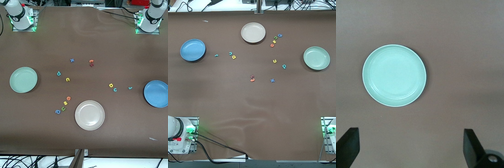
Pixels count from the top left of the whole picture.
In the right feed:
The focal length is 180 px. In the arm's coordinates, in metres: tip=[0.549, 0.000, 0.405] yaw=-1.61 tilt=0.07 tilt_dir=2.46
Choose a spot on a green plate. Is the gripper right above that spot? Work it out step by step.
Green plate: at (394, 75)
Spot straight below the gripper: (424, 65)
Offset right in the image ≈ -0.099 m
Offset up in the image ≈ -0.030 m
Image right, in the arm's axes = (cos(yaw), sin(yaw)) = (cos(-1.61), sin(-1.61)) = (-0.039, -0.999)
Image up, in the arm's axes = (-sin(yaw), cos(yaw)) = (0.999, -0.039)
Move = offset right × image right + offset up × image up = -0.099 × (-0.039, -0.999) + (-0.030) × (0.999, -0.039) = (-0.026, 0.100) m
New position = tip + move = (0.549, 0.000) + (-0.026, 0.100) = (0.523, 0.100) m
Length of the move = √((-0.026)² + 0.100²) = 0.103 m
Lined up (within 0.02 m)? 0.103 ≥ 0.02, so no
